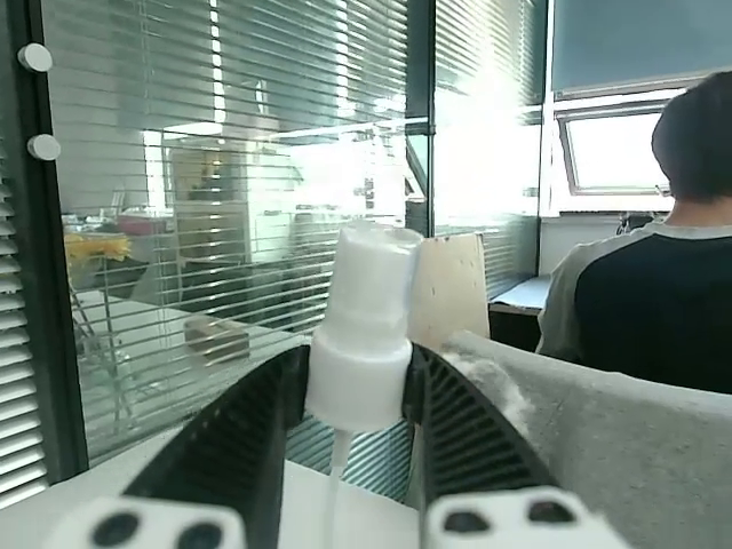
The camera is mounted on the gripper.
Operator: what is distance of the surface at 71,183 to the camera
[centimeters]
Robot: roughly 67.3 cm
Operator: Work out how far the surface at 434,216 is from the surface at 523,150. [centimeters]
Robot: roughly 54.1 cm
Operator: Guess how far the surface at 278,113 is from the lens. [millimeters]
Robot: roughly 924 mm
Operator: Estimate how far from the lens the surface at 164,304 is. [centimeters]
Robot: roughly 81.4 cm
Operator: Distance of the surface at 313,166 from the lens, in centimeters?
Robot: roughly 100.3 cm
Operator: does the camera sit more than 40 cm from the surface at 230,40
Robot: yes
